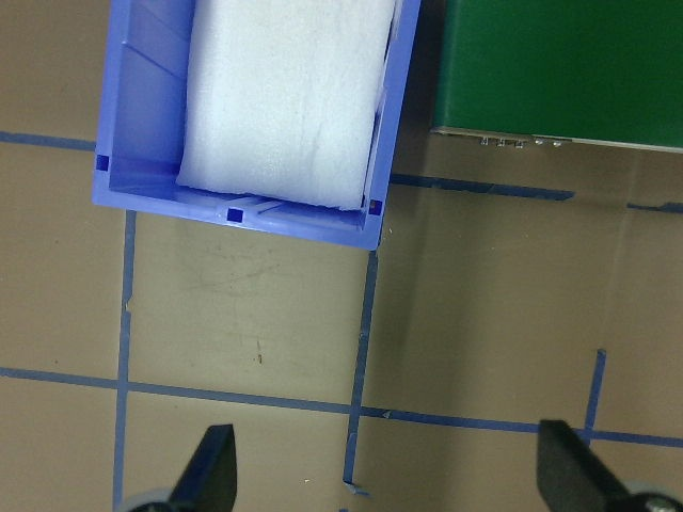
In the actual world, point <523, 441> is how far from point <10, 383>?
53.8 centimeters
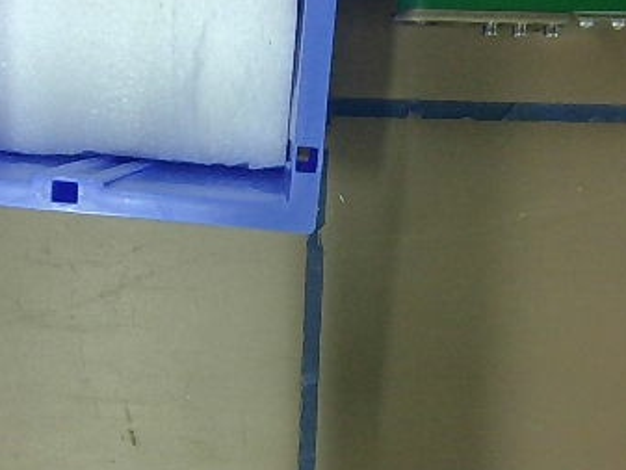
In the actual world, point <197, 381> is how far from point <547, 86>?
25.5 centimeters
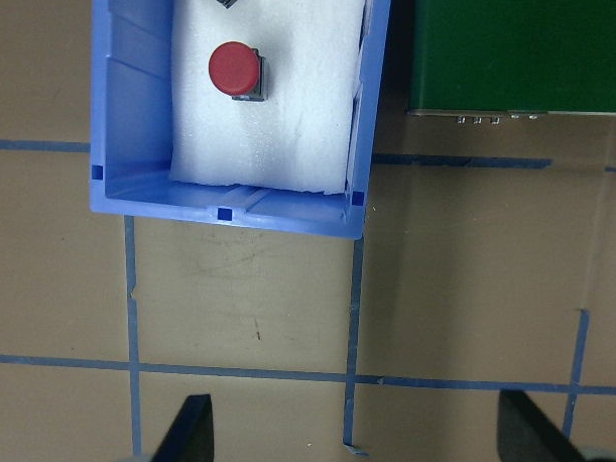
In the actual world, point <344, 267> is how far from point <329, 53>?
20.9 centimeters
